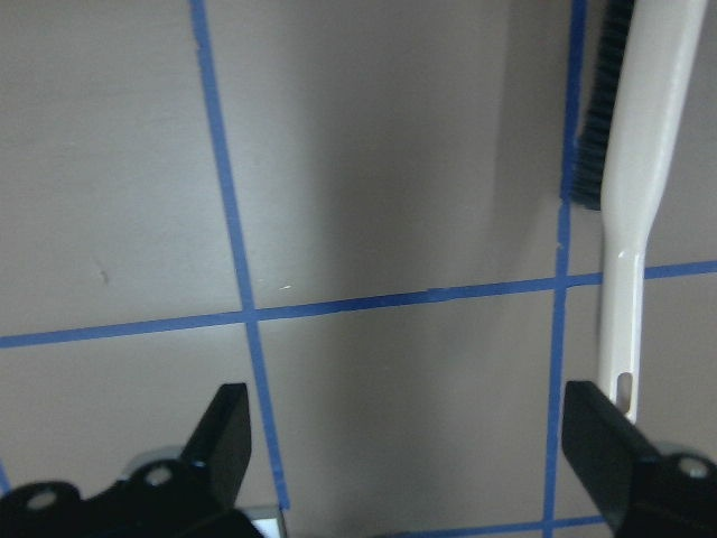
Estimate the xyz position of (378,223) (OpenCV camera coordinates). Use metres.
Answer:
(0.008, -0.032, 0.381)

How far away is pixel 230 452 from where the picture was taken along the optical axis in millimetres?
119

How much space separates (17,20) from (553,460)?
20.55 inches

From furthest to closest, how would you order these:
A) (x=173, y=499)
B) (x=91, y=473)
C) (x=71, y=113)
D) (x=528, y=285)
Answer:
1. (x=91, y=473)
2. (x=528, y=285)
3. (x=71, y=113)
4. (x=173, y=499)

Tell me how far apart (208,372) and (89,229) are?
141 mm

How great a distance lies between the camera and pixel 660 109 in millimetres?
300

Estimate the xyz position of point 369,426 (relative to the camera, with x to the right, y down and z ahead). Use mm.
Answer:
(1, 135, 444)

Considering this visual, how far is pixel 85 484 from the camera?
457mm

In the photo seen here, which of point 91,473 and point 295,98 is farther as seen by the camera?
point 91,473

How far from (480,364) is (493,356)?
0.041 ft

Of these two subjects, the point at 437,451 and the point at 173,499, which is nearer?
the point at 173,499

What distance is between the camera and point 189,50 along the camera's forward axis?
336 millimetres

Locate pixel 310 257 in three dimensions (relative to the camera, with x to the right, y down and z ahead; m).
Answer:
(-0.042, -0.008, 0.389)

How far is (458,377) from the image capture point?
429mm

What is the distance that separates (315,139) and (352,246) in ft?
0.265

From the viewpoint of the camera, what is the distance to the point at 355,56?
0.340 metres

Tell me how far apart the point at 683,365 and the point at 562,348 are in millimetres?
105

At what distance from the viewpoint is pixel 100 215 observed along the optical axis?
1.223 feet

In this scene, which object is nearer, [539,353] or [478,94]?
[478,94]

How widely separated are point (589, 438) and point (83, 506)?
107 millimetres

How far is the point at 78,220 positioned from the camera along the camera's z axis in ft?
1.226

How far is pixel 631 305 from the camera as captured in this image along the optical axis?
33.5 centimetres

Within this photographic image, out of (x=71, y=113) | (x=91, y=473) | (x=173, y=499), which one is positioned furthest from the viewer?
(x=91, y=473)
